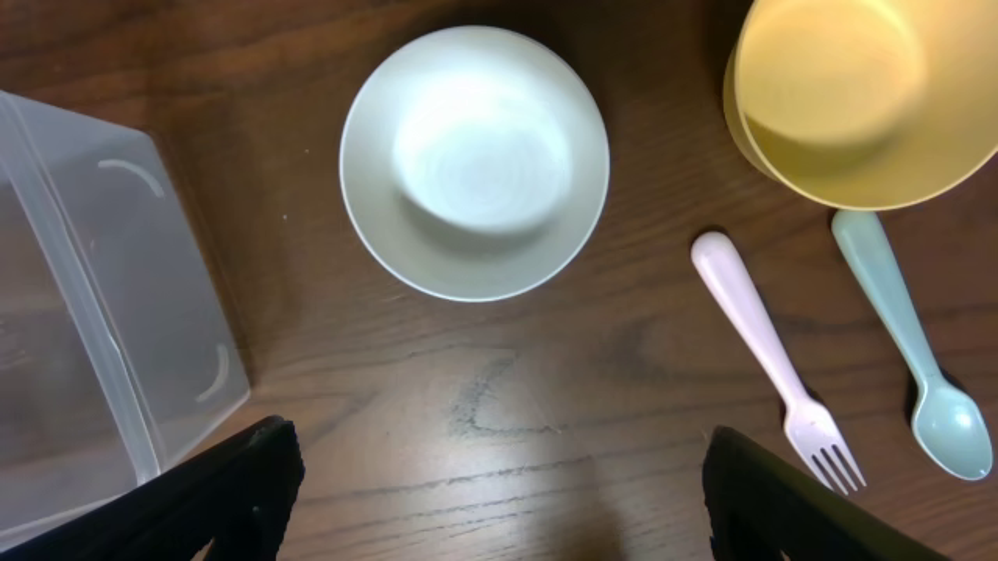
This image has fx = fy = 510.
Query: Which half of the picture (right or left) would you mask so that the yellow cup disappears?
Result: right
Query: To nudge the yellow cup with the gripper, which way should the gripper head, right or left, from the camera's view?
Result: right
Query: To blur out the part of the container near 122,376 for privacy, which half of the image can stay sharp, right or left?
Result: right
